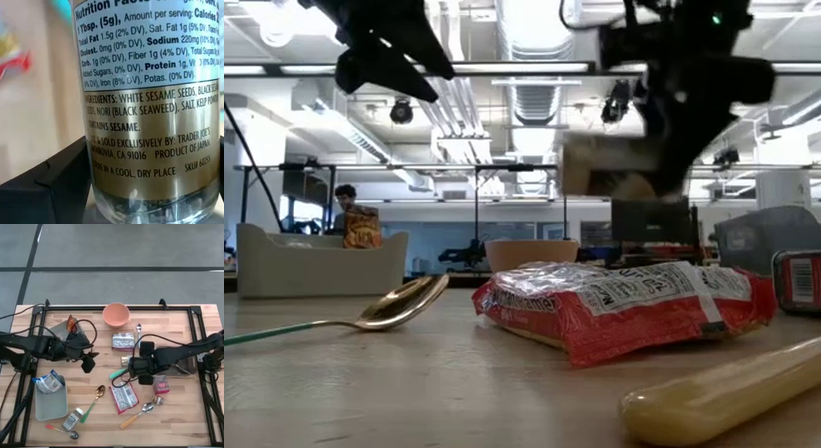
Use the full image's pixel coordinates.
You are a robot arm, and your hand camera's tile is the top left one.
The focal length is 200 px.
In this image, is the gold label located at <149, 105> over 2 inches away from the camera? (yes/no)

yes

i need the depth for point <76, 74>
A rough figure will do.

8 inches

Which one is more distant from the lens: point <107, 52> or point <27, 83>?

point <27, 83>

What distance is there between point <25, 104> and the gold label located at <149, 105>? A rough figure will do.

6 inches

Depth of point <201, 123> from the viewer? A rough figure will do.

3 inches

